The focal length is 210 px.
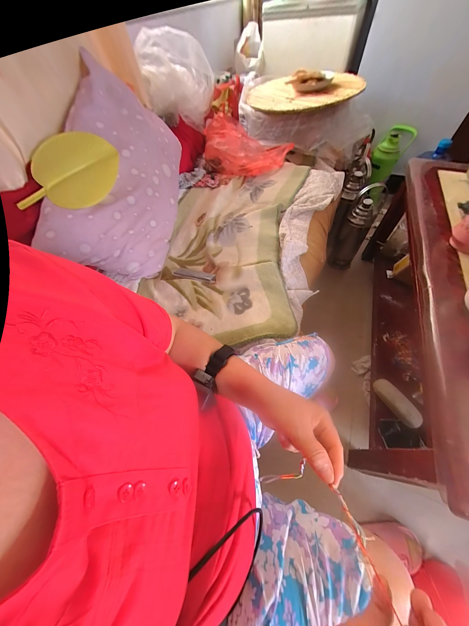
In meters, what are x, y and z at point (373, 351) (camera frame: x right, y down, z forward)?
(0.554, 0.155, 0.852)

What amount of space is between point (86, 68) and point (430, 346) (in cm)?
122.1

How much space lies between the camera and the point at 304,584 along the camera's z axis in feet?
0.998

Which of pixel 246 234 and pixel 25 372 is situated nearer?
pixel 25 372

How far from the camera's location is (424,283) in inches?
21.97

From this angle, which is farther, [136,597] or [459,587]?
[459,587]

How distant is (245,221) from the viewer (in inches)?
29.55

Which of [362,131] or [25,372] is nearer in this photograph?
[25,372]

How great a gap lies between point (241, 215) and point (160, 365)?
0.664 meters

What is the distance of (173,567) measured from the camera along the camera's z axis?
7.63 inches

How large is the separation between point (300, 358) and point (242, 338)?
0.510ft

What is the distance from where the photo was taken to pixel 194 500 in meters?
0.234

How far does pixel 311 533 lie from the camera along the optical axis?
351mm

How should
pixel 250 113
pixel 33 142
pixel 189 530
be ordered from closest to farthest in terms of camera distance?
pixel 189 530 < pixel 33 142 < pixel 250 113

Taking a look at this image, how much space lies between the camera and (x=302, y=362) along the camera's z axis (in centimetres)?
47.2

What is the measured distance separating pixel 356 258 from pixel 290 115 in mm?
791

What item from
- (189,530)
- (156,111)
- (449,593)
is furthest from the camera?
(156,111)

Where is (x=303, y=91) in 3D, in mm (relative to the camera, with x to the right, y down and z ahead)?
(319, -1019, 984)

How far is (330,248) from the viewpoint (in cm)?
124.0

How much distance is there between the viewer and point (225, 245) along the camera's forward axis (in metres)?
0.748

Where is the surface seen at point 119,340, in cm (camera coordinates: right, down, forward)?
(-12.1, 2.9, 22.5)

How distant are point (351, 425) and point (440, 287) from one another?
1.741 feet

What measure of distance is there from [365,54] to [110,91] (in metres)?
1.317
